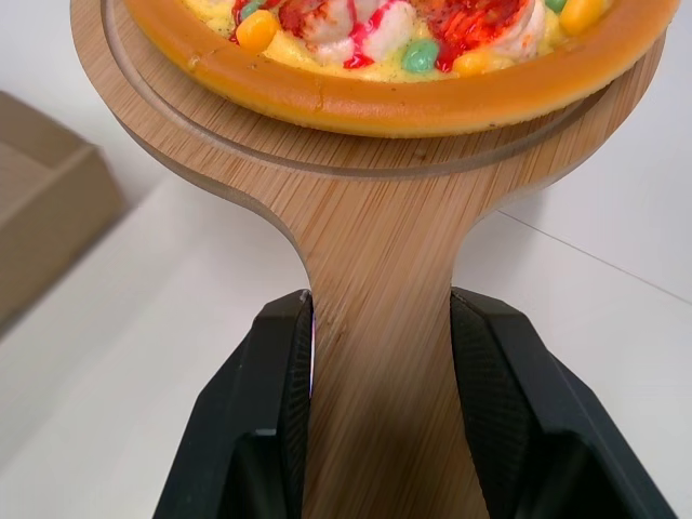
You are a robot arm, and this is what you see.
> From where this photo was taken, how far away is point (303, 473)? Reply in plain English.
It's 7.6 centimeters away.
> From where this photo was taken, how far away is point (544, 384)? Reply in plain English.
It's 6.2 centimeters away.
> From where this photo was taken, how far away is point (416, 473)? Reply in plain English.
It's 8.2 centimeters away.
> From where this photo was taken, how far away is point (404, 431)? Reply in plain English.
It's 8.4 centimeters away.
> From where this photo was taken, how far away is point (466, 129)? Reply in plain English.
It's 9.4 centimeters away.
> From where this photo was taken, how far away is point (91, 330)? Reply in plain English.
It's 17.9 centimeters away.
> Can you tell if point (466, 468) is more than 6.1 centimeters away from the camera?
yep
